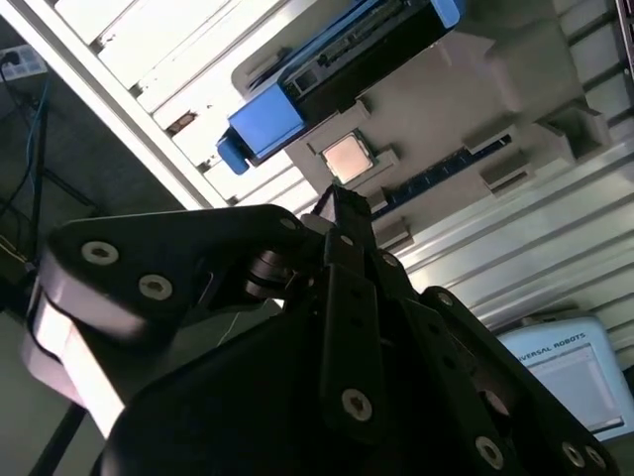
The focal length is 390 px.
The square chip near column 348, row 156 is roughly 1.3 inches across.
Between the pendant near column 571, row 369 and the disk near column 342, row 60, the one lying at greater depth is the pendant.
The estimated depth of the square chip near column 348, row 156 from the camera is 12.6 inches.
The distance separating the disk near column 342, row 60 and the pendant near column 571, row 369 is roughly 17.1 inches.
